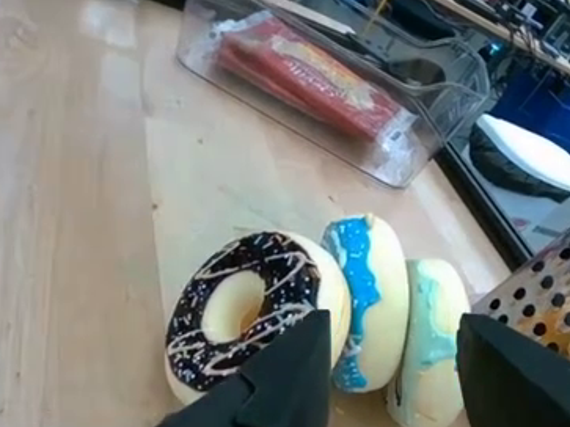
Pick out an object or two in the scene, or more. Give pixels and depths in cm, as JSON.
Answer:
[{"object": "chocolate donut", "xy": [236, 317], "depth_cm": 20.4}]

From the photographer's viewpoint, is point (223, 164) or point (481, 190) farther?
point (481, 190)

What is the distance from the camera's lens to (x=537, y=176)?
4.976ft

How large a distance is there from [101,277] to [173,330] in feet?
0.174

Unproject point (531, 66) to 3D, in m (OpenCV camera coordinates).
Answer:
(1.354, -0.809, 2.695)

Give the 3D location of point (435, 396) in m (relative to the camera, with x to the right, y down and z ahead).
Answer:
(0.063, 0.077, 0.203)

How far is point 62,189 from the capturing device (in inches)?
10.96

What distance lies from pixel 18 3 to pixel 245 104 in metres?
0.175

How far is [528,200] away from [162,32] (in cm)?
147.4

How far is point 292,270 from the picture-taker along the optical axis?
19.5cm

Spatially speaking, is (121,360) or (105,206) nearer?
(121,360)

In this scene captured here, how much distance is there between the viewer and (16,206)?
0.257 metres

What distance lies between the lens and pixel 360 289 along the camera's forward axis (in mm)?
205

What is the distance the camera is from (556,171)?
155.2cm

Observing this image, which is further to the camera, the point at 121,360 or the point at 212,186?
the point at 212,186

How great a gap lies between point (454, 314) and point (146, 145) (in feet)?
0.729

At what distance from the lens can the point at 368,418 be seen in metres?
0.243

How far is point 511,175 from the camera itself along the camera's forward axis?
5.016ft
